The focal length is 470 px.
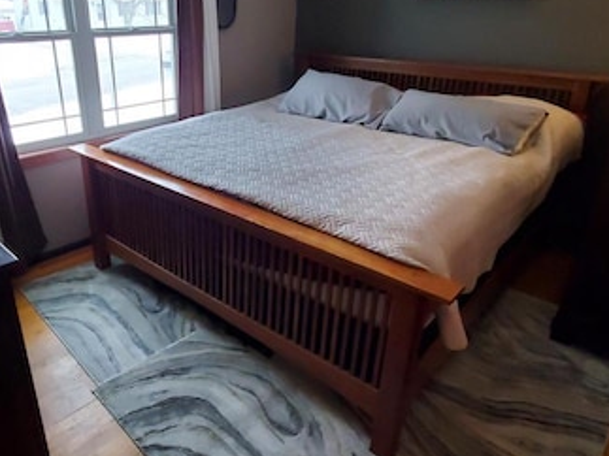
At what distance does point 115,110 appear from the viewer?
2.93 m

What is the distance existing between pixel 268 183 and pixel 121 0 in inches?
69.9

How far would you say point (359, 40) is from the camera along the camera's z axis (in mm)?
3594

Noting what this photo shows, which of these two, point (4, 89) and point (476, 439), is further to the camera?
point (4, 89)

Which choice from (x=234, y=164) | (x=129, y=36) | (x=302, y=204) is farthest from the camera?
(x=129, y=36)

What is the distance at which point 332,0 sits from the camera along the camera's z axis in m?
3.58

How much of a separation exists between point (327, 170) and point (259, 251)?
51 centimetres

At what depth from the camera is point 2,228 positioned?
7.80 ft

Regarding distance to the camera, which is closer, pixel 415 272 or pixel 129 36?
pixel 415 272

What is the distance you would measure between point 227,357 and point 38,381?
0.78 metres

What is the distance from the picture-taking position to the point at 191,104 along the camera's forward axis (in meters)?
3.15

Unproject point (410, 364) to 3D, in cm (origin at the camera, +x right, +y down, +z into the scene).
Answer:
(31, 42, 155)

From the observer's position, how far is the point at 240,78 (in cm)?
358

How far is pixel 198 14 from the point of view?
9.61 ft

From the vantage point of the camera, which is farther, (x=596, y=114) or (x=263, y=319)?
(x=596, y=114)

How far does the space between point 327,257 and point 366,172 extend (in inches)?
26.3

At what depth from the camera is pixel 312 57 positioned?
3661 mm

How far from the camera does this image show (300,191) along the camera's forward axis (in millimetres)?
1878

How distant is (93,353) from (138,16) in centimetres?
211

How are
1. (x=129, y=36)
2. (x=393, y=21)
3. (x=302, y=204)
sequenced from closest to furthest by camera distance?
(x=302, y=204)
(x=129, y=36)
(x=393, y=21)

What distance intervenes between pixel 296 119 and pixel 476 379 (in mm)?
1716

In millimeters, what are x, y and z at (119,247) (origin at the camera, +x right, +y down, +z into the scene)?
(-1024, 105, 2437)

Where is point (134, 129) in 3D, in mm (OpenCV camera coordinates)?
(-1190, -687, 3049)
